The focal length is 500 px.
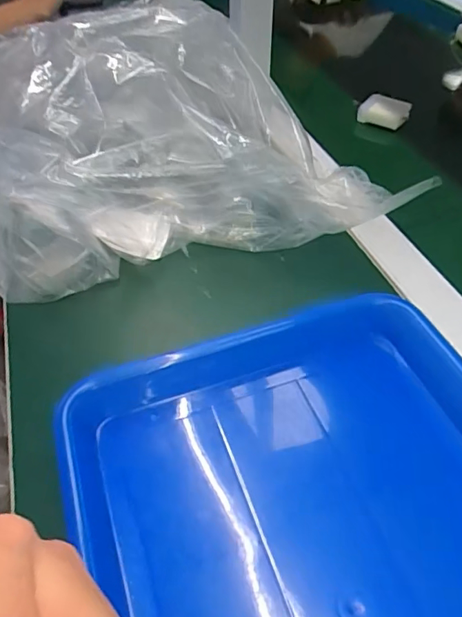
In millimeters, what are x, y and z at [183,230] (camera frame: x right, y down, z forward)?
(-42, -68, 432)

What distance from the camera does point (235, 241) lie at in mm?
439

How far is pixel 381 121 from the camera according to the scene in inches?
22.44

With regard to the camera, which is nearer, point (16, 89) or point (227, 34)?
point (16, 89)

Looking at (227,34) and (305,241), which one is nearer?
(305,241)

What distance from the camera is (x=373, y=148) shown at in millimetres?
596

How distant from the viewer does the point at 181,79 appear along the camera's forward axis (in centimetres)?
48.3

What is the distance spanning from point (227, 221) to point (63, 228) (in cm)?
13.7

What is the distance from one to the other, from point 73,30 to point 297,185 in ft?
1.181

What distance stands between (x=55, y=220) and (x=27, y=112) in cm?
17.5

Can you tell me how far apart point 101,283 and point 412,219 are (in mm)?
286

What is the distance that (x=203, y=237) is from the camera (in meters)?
0.434

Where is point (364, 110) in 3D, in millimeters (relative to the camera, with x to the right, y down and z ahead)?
(151, -225, 572)

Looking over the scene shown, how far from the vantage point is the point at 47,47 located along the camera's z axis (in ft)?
1.785

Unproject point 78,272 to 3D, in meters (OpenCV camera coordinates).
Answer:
(-0.126, -0.030, 0.405)

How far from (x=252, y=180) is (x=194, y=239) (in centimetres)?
7.5

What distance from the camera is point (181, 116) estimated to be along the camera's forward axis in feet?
1.438

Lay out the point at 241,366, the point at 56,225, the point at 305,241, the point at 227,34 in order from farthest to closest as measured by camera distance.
1. the point at 227,34
2. the point at 305,241
3. the point at 56,225
4. the point at 241,366

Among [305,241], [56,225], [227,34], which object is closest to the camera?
[56,225]

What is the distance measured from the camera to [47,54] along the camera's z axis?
54.0 cm

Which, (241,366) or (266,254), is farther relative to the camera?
(266,254)

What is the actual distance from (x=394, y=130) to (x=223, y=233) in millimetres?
269

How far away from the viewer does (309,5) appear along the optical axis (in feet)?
5.213
